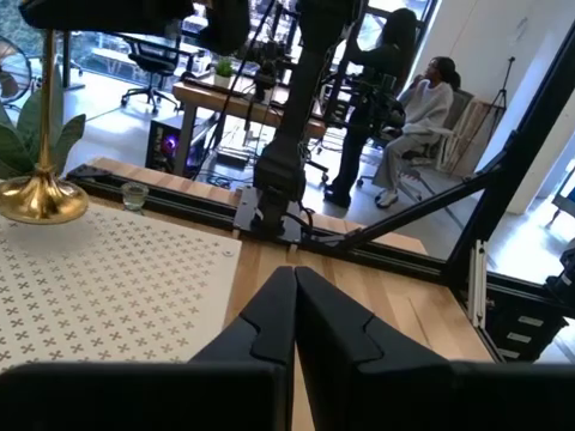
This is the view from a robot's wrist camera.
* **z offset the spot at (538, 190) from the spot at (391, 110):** 2.77 m.
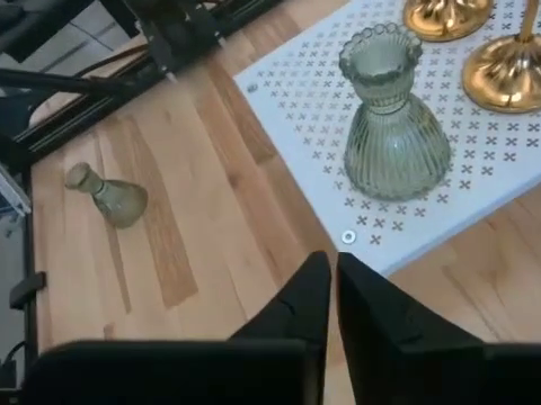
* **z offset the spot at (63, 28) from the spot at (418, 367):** 0.87 m.
